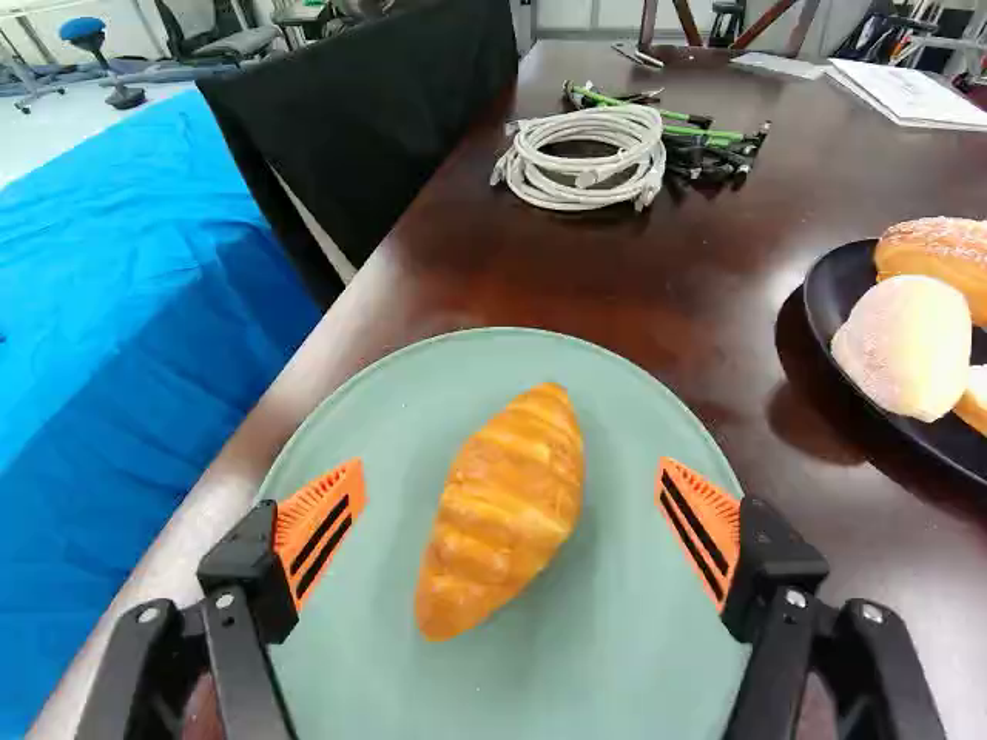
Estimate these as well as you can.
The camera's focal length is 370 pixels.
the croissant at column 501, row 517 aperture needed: 6.3cm
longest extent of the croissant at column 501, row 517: 13.1cm
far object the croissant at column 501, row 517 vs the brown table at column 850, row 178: The brown table
